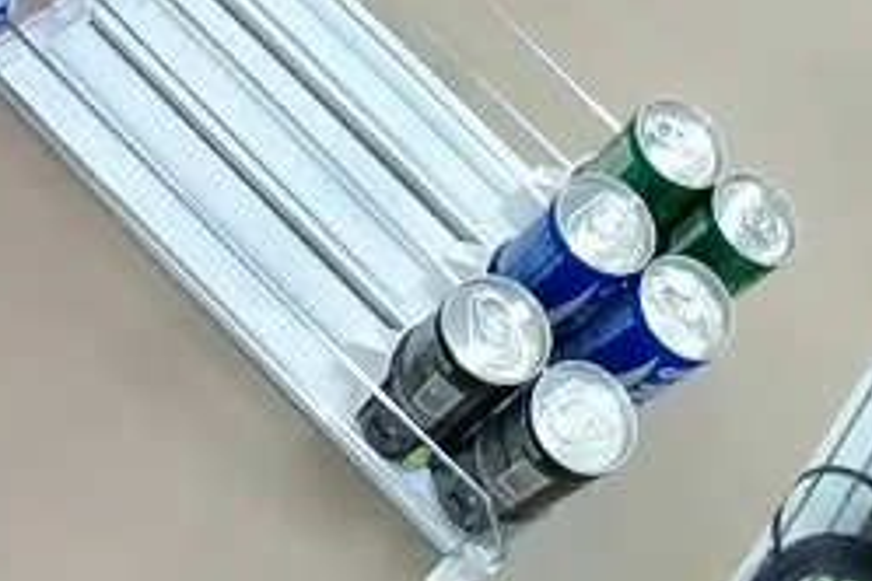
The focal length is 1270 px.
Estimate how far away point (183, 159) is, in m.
0.67
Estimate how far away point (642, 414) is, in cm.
70.8
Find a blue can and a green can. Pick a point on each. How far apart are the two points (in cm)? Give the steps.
Blue can: at (593, 239), depth ≈ 56.2 cm
Green can: at (740, 236), depth ≈ 59.4 cm
Gap across the image ≈ 8.0 cm
Depth gap = 59.4 − 56.2 = 3.2 cm
Total distance = √(gap across the image² + depth gap²) = √(8.0² + 3.2²) = 8.6 cm
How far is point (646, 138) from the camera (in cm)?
59.9
